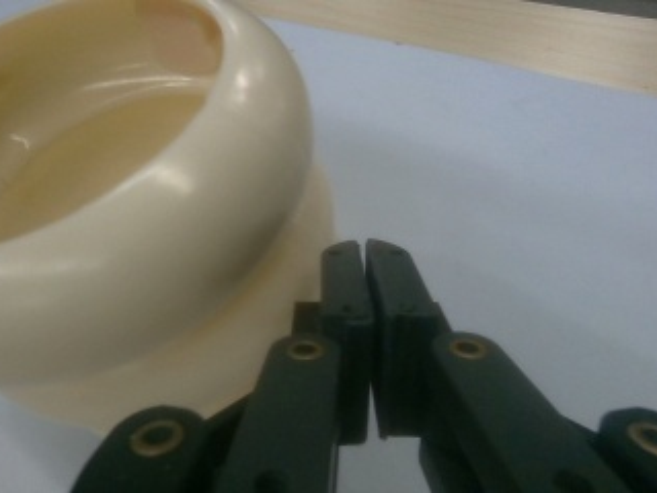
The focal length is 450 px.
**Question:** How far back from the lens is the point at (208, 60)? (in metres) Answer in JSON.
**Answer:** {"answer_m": 0.126}

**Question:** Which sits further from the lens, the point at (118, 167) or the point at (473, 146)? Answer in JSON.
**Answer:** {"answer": "point at (473, 146)"}

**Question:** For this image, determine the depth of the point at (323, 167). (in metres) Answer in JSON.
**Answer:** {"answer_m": 0.208}

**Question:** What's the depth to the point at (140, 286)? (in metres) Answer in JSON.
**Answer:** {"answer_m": 0.076}

